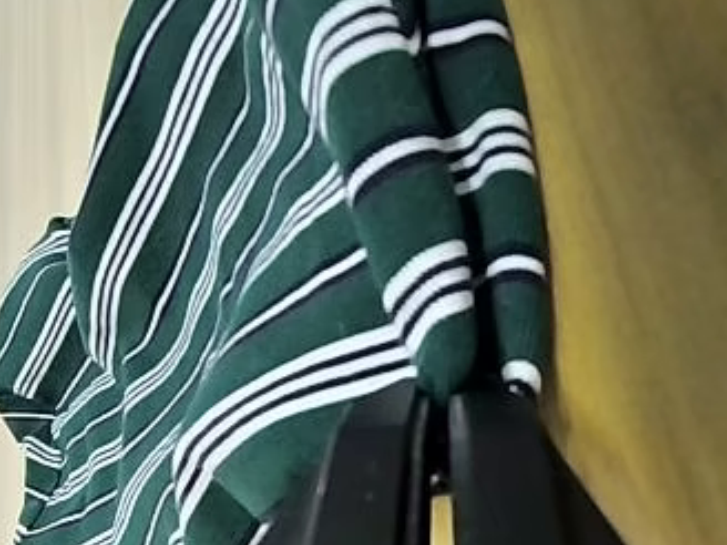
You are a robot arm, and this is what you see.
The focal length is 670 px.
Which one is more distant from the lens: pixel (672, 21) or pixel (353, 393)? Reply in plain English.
Ranking pixel (672, 21) and pixel (353, 393) by depth, the farther comes out as pixel (353, 393).
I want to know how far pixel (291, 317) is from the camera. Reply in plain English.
Looking through the camera, pixel (291, 317) is about 13.2 cm away.
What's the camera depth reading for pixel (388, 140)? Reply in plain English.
Along the camera's viewing axis, pixel (388, 140) is 10.8 cm out.
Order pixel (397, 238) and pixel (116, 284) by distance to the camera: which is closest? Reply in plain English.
Between pixel (397, 238) and pixel (116, 284), the one more in the foreground is pixel (397, 238).
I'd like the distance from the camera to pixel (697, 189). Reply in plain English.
Looking through the camera, pixel (697, 189) is about 8.4 cm away.
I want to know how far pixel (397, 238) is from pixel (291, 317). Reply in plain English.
The direct distance between pixel (397, 238) and pixel (291, 317) works out to 3.7 cm.
